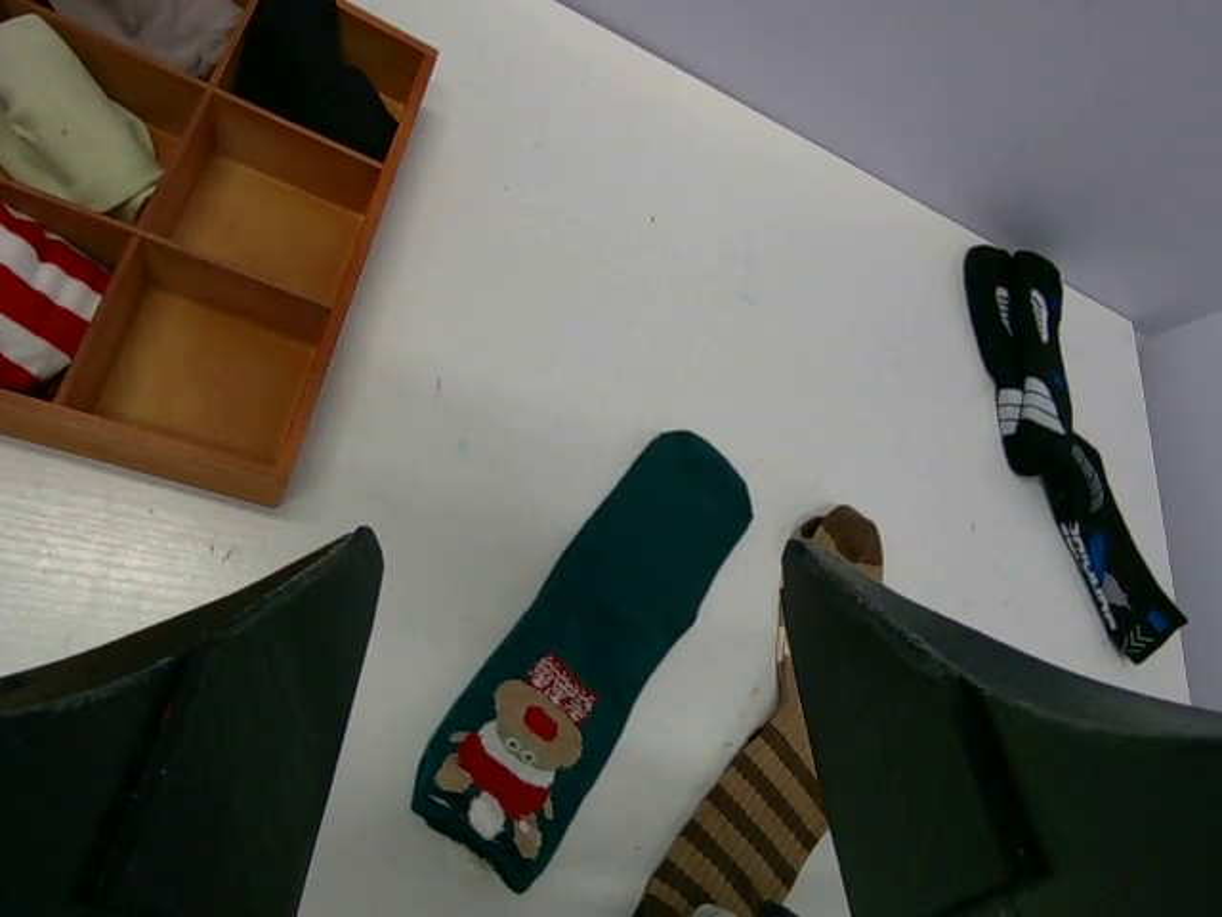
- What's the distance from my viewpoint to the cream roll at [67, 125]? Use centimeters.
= 31.6
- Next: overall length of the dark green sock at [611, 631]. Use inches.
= 10.4
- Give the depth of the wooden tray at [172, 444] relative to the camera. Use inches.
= 12.0
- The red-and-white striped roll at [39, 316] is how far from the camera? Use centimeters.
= 29.7
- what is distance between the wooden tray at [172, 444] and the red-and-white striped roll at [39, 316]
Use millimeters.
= 72
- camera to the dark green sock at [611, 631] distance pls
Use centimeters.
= 41.5
